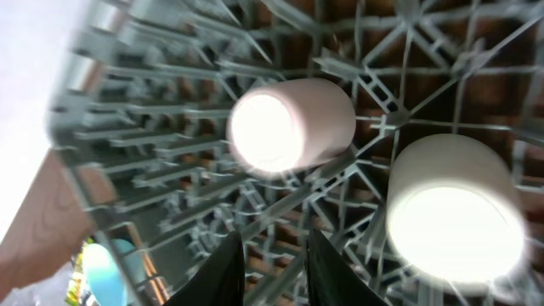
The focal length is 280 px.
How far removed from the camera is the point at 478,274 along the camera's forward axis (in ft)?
0.42

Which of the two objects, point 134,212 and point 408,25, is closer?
point 408,25

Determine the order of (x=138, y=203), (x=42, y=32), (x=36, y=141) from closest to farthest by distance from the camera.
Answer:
(x=138, y=203)
(x=42, y=32)
(x=36, y=141)

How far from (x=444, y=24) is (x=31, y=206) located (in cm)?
90.6

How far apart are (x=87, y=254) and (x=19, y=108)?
0.26 meters

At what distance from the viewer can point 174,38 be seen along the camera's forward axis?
0.29 meters

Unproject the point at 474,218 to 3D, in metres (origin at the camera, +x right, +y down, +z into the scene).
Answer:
(0.095, 0.031, 0.126)

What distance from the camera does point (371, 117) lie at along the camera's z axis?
8.78 inches

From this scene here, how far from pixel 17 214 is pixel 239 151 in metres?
0.89

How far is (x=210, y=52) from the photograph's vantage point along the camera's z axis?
307 millimetres

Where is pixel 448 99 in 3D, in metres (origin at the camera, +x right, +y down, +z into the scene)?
(0.129, -0.037, 0.197)

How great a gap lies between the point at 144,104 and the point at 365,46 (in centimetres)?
27.5

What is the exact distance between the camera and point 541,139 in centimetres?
16.7

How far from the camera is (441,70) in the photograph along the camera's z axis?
194 millimetres

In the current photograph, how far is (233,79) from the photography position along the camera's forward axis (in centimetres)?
29.8

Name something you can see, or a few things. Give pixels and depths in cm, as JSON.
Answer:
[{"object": "pink bowl", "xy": [292, 123], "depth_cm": 16.6}, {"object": "cup", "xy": [450, 204], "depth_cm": 13.1}]

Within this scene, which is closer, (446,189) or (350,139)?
(446,189)

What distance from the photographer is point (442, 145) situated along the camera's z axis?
17.9cm
